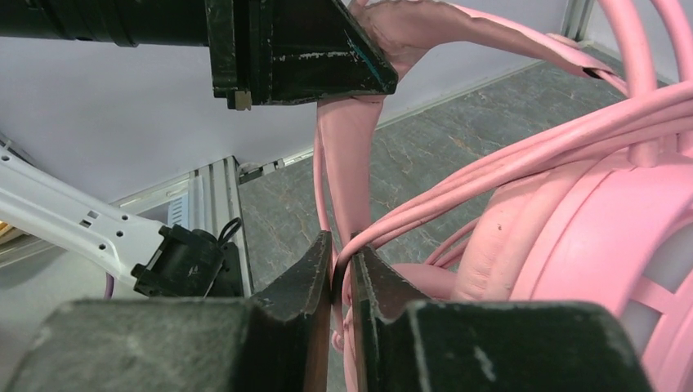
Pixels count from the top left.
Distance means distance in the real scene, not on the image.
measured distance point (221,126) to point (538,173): 0.61 metres
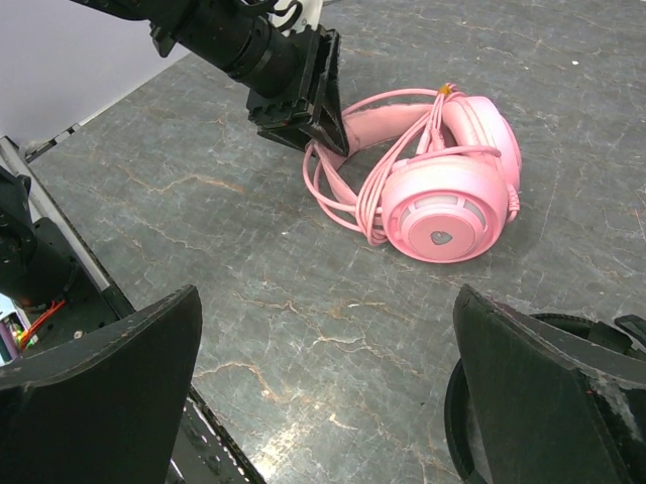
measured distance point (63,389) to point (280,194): 0.42 metres
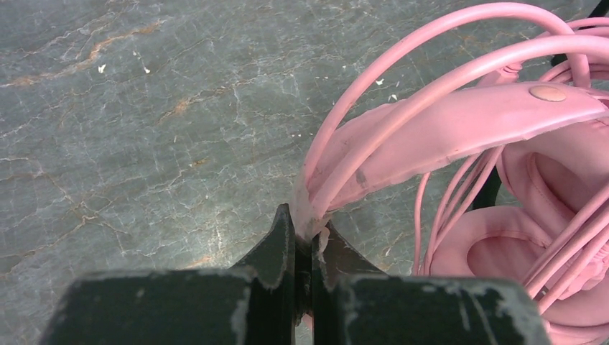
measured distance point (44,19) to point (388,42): 0.39 metres
